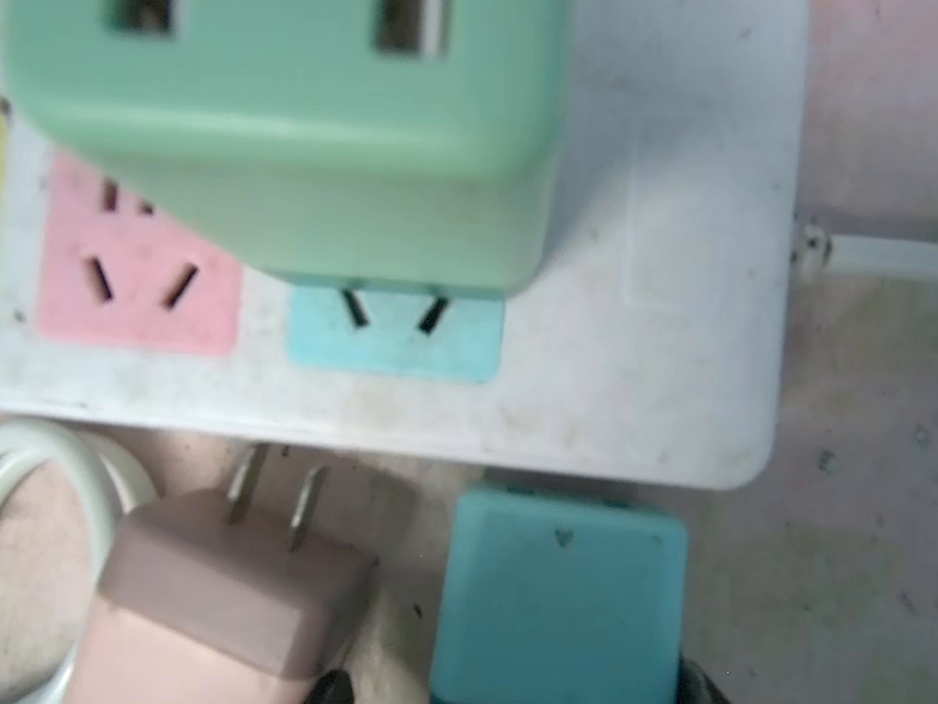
Prompt: Rejecting the object shown higher in the frame, which of the green plug near (299, 120) or the teal plug near (556, 633) would be chosen?
Response: the teal plug

Prompt: If the green plug near (299, 120) tows the teal plug near (556, 633) behind it, which way is the pair heading in the image, right or left?
Response: left

Prompt: If the teal plug near (556, 633) were moved slightly rightward in the frame, would it get farther from the pink plug near (204, 616) in the image?
Response: yes

Prompt: Would the green plug near (299, 120) need a longer hook than the pink plug near (204, 616) to pull it in to the camera?
Response: no

Prompt: In the picture, is moving to the green plug near (299, 120) from the centre a move towards or away from the right edge?
Response: away from

Prompt: Pulled directly away from the camera, would the pink plug near (204, 616) lead the way ahead of the green plug near (299, 120)?
Response: yes

